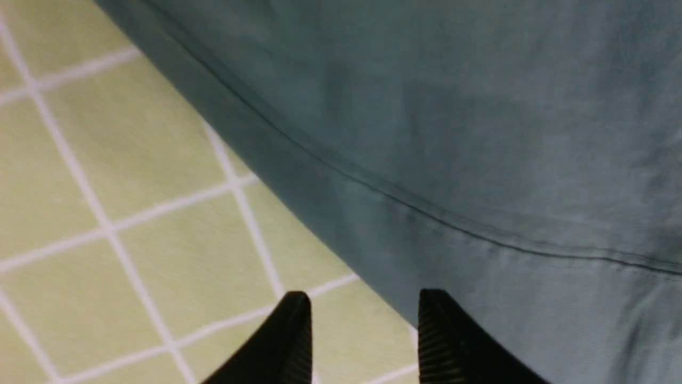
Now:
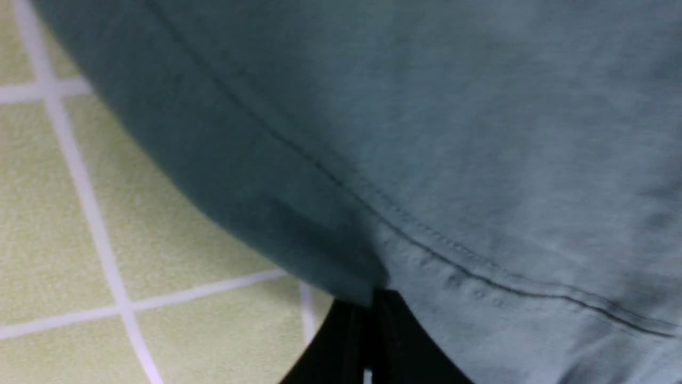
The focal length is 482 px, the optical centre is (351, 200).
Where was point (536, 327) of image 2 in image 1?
[593, 287]
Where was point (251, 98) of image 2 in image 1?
[347, 170]
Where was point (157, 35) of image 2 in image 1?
[295, 151]
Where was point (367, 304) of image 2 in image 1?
on the gripper
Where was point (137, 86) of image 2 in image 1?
[289, 179]
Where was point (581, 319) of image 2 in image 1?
[627, 276]
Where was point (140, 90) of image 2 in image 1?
[291, 181]
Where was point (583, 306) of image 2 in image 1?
[624, 264]
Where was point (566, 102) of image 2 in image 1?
[546, 122]
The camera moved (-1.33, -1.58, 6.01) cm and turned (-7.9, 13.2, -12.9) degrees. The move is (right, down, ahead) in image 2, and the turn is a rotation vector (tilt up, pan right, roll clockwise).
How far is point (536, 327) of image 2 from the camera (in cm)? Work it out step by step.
Same point in image 1: (593, 287)
Lens distortion: small
With the camera's turn undone = (593, 287) rotated by (7.9, -13.2, 12.9) degrees = (448, 251)
Shift in x = 448 − 536 = -88 px
Pixels from centre = 448 − 351 = 97 px
Depth = (focal length × move right − pixels from centre × move ahead) / shift = (482 × (-1.33) − 97 × 6.01) / (-88) = (-641.06 − 582.97) / (-88) = -1224.03 / (-88) = 13.9 cm
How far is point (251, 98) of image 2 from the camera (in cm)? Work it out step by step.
Same point in image 1: (347, 170)
Lens distortion: small
With the camera's turn undone = (347, 170) rotated by (7.9, -13.2, 12.9) degrees = (248, 88)
Shift in y = 88 − 98 = -10 px
Pixels from centre = 88 − 200 = -112 px
Depth = (focal length × move down − pixels from centre × move ahead) / shift = (482 × (-1.58) − (-112) × 6.01) / (-10) = (-761.56 − (-673.12)) / (-10) = -88.44 / (-10) = 8.8 cm
